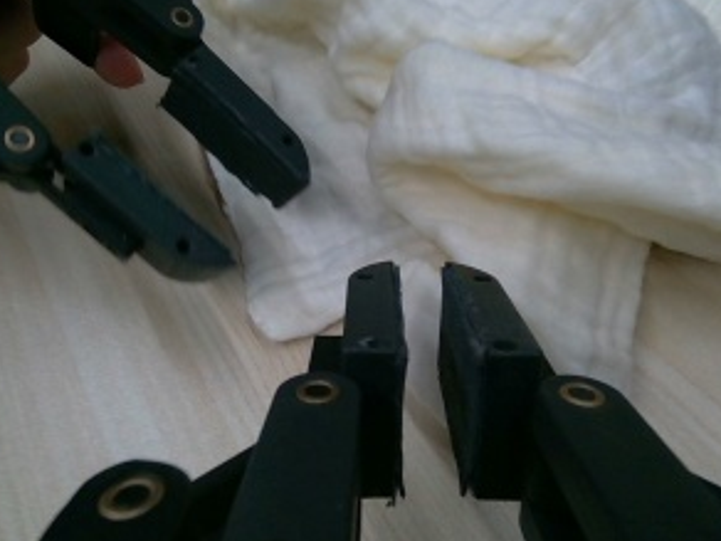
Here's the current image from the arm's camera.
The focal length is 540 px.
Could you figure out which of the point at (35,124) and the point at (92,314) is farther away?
The point at (92,314).

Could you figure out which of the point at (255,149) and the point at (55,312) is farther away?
The point at (55,312).

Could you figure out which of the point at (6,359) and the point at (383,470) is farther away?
The point at (6,359).

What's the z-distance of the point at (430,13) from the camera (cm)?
About 15 cm.

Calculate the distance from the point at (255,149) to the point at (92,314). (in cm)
About 7 cm.

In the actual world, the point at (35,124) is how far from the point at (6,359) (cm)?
About 8 cm.

